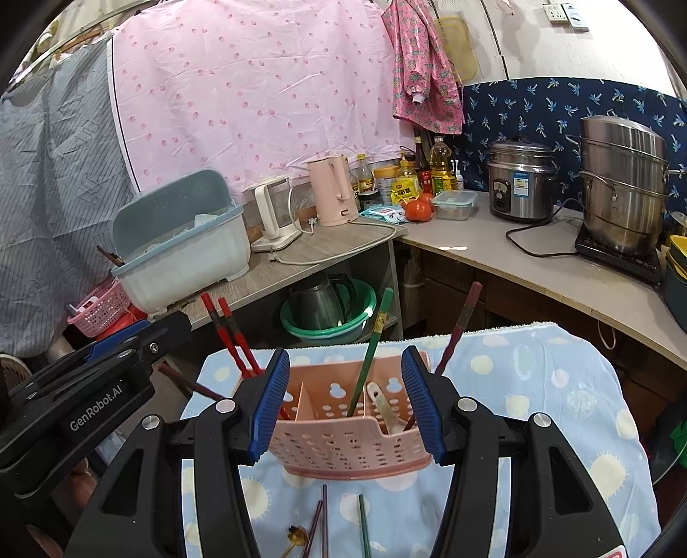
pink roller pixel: Not found
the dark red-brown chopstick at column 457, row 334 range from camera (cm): 20.8
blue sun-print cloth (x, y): column 536, row 386
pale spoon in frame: Yes
